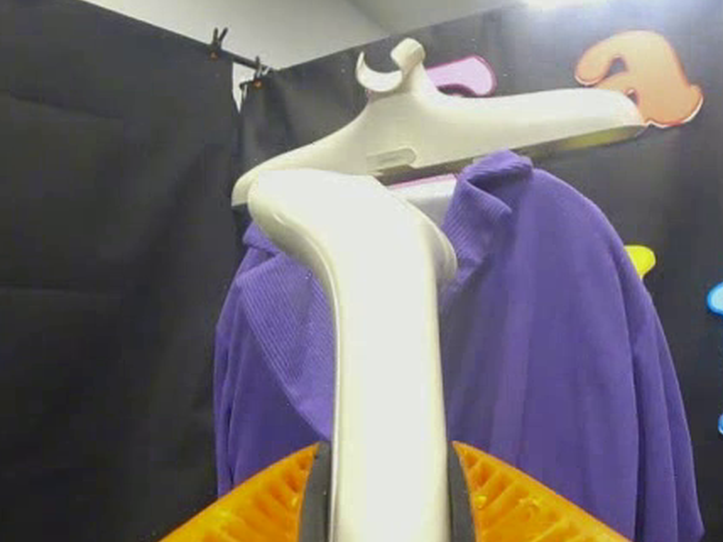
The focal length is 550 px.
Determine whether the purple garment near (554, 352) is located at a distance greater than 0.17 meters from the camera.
Yes.
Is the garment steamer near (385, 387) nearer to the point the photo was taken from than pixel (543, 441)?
Yes.
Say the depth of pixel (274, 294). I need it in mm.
The camera is 413 millimeters from pixel (274, 294).
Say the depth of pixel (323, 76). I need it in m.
Somewhere near 1.211 meters.
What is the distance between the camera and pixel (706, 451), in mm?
The depth is 727 millimeters.
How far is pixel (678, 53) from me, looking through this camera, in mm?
Roughly 855 millimeters from the viewpoint.
